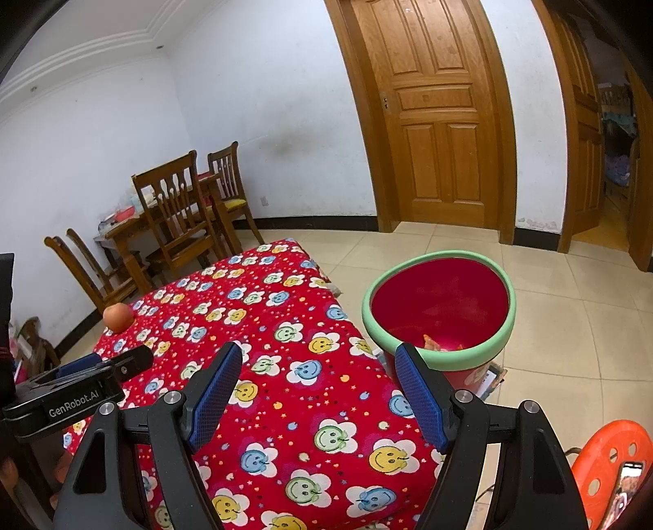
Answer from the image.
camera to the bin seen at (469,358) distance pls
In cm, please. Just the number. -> 25.6
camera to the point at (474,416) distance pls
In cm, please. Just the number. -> 6.3
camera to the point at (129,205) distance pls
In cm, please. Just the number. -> 158.5
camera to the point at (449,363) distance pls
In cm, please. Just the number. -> 26.2
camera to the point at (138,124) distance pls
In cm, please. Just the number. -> 177.0
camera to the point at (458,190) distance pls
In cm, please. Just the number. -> 150.4
